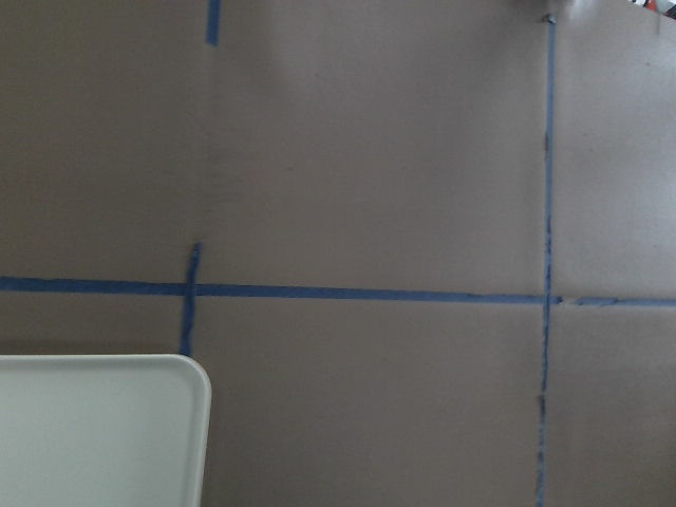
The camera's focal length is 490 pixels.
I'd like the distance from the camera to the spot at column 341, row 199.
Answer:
18.2 in.
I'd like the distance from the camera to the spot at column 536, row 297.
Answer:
22.2 in.
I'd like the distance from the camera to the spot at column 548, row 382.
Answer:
22.3 in.
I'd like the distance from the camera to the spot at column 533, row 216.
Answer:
22.4 in.
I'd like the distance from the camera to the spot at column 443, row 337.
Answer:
19.9 in.
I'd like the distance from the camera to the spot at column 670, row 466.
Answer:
25.9 in.
